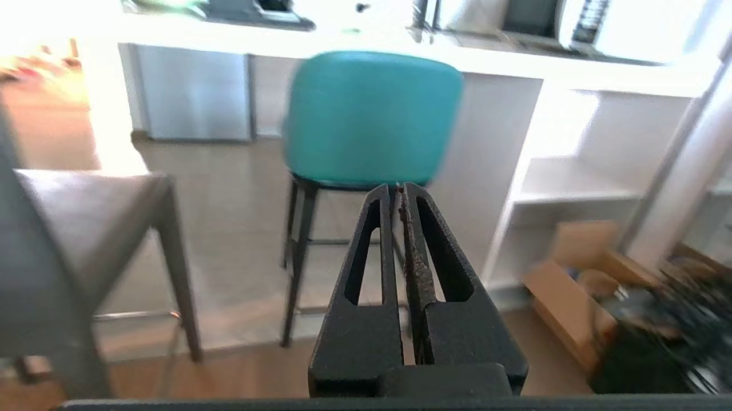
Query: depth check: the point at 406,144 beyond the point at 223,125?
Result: No
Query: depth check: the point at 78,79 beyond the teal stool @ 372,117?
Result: Yes
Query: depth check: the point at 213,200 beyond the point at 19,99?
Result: No
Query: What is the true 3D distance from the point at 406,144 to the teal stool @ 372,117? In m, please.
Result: 0.11 m
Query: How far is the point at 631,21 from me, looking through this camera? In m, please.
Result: 1.03 m
